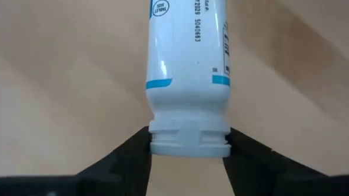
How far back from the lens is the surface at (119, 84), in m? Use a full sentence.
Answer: Seen from the camera, the surface at (119, 84) lies at a depth of 0.162 meters.
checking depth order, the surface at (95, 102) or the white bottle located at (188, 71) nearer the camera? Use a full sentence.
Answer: In this photo, of the surface at (95, 102) and the white bottle located at (188, 71), the one closer to the camera is the white bottle located at (188, 71).
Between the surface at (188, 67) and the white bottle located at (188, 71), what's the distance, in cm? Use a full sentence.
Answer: As the crow flies, the surface at (188, 67) to the white bottle located at (188, 71) is 0.2 centimeters.
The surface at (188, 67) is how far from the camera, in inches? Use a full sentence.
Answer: Along the camera's viewing axis, the surface at (188, 67) is 3.3 inches out.
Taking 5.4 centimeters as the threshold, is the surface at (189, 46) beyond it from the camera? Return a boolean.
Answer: True
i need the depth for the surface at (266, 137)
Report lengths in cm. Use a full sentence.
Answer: Along the camera's viewing axis, the surface at (266, 137) is 16.6 centimeters out.
